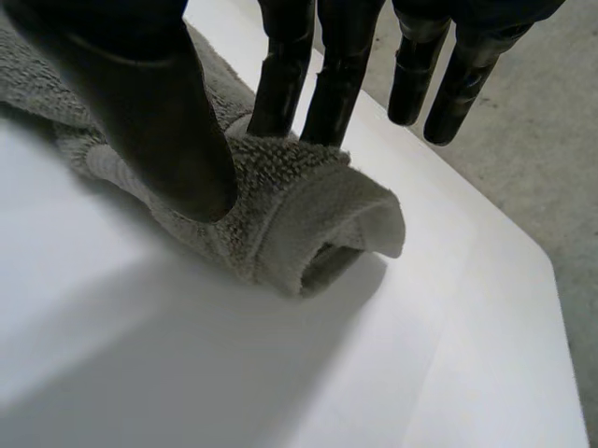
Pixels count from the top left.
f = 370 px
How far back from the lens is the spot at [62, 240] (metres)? Its depth is about 0.14 m.
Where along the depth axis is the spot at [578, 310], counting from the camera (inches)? Roughly 23 in from the viewpoint.
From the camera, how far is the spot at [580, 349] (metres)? About 0.59 m from the camera.
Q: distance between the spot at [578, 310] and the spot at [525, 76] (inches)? Estimated: 15 in.
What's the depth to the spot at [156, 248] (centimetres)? It's 16 cm away.
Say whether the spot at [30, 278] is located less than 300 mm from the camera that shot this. yes
